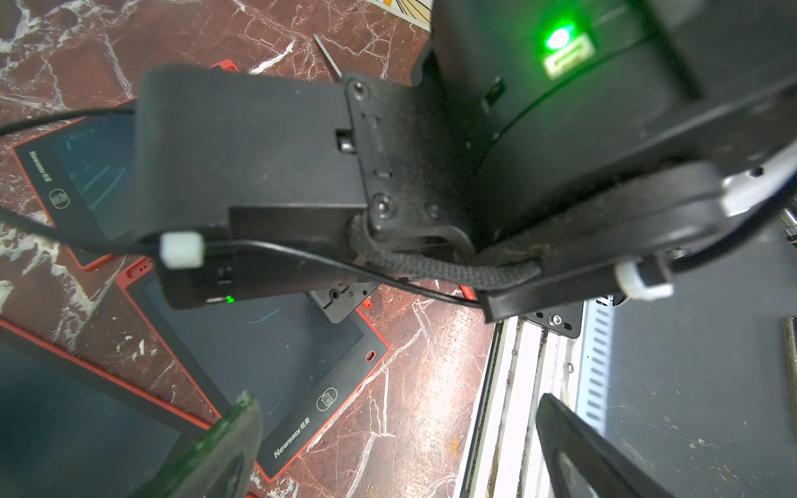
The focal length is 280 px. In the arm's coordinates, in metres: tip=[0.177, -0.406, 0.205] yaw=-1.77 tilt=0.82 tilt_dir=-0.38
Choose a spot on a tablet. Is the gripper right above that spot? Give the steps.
Tablet: at (267, 346)
Where the gripper would land: (361, 370)
Offset right in the picture ≈ -0.088 m
Offset up in the picture ≈ 0.021 m
Picture right, in the arm's axes = (cos(yaw), sin(yaw)) = (cos(-1.77), sin(-1.77)) = (-0.198, -0.980)
Picture up, in the arm's axes = (-sin(yaw), cos(yaw)) = (0.980, -0.198)
Move = offset right · picture right + offset up · picture up = -0.088 · (-0.198, -0.980) + 0.021 · (0.980, -0.198) = (0.038, 0.082) m
Goal = tip + move = (0.177, -0.406) + (0.038, 0.082) = (0.215, -0.324) m
Length of the move = √(0.038² + 0.082²) = 0.090 m
Lined up (within 0.02 m)? 0.090 ≥ 0.02, so no
